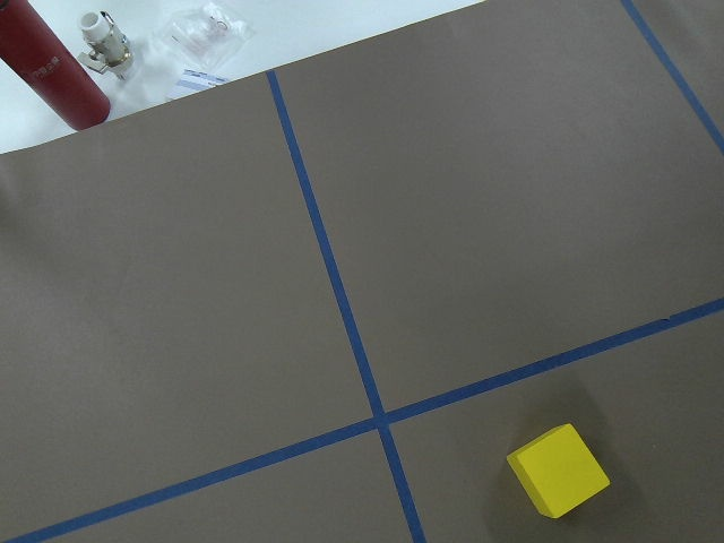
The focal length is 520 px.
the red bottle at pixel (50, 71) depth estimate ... 61.4 cm
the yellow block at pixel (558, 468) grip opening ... 6.3 cm
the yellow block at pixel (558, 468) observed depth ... 39.0 cm
